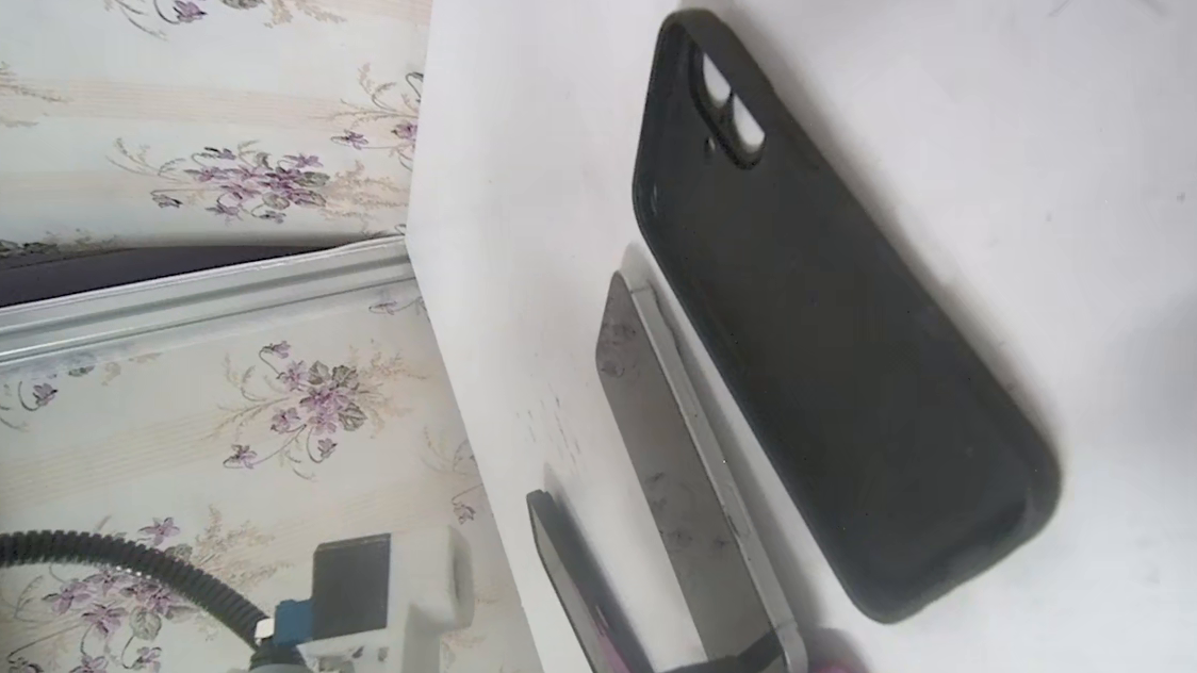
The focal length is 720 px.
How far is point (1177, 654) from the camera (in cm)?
12.8
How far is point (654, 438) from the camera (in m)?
0.283
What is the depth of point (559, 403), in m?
0.396
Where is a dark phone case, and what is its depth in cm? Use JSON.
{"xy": [913, 460], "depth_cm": 16.5}
